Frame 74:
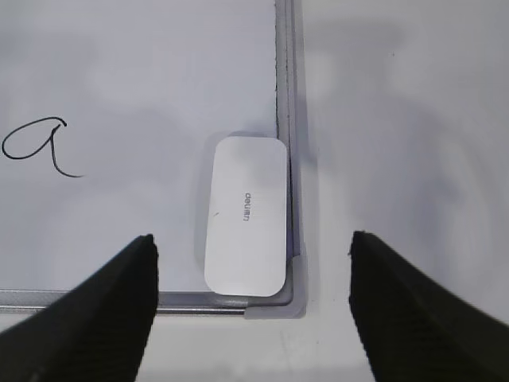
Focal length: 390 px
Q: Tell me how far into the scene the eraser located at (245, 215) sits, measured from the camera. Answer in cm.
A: 30.4 cm
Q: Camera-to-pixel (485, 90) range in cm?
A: 39.1 cm
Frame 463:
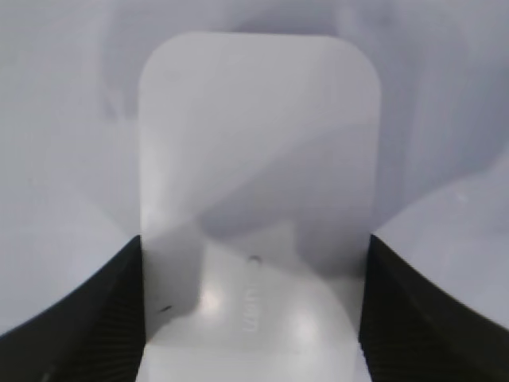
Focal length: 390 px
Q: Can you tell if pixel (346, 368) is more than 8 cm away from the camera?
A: Yes
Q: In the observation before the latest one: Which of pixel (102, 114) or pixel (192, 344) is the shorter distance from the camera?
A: Pixel (192, 344)
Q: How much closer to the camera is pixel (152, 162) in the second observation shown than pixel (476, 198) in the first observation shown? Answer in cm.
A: 25.3 cm
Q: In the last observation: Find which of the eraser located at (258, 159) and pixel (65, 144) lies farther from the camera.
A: Pixel (65, 144)
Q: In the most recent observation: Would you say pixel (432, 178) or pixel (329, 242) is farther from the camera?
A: Pixel (432, 178)
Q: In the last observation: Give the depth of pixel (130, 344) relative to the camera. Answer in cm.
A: 9.4 cm
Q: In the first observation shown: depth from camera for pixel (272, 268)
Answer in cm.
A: 29.3 cm
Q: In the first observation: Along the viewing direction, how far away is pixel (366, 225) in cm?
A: 34.3 cm
